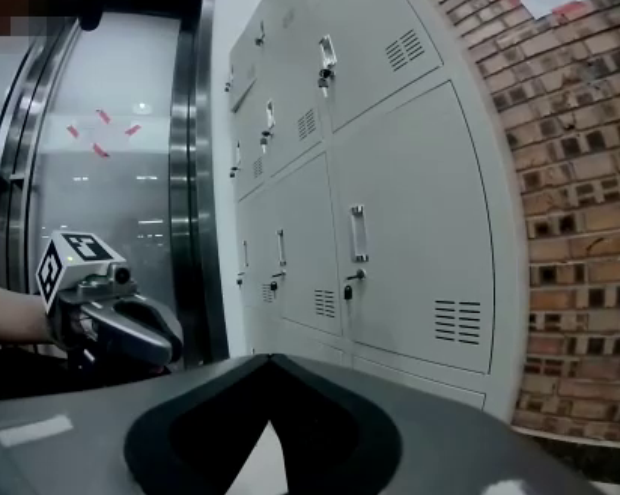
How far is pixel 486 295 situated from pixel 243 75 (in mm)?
1099

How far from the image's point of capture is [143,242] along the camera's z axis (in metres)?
0.858

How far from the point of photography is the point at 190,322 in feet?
2.989

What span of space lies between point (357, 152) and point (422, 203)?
0.171 m

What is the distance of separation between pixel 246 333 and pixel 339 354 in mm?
536

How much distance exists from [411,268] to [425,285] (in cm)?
3.5

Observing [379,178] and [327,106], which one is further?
[327,106]

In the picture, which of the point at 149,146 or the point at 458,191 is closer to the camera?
the point at 458,191

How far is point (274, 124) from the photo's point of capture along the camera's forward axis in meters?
0.668

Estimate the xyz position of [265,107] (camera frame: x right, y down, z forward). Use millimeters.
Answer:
(-141, -485, 703)

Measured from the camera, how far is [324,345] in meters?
0.534

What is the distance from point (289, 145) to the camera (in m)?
0.613

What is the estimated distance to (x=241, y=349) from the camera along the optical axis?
2.897ft

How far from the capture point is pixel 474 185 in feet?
0.931

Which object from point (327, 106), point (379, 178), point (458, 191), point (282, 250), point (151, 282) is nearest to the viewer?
point (458, 191)

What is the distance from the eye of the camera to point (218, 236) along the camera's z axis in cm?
89.2

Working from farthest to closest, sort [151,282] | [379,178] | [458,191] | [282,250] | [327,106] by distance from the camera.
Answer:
[151,282]
[282,250]
[327,106]
[379,178]
[458,191]

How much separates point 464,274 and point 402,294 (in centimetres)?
10.9

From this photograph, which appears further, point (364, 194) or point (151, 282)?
point (151, 282)

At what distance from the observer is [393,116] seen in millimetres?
370

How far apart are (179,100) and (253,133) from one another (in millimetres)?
638

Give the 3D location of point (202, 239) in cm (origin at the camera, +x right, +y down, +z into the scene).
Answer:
(-43.8, -3.2, 86.2)

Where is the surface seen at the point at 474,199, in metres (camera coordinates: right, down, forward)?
(0.231, -0.066, 0.286)
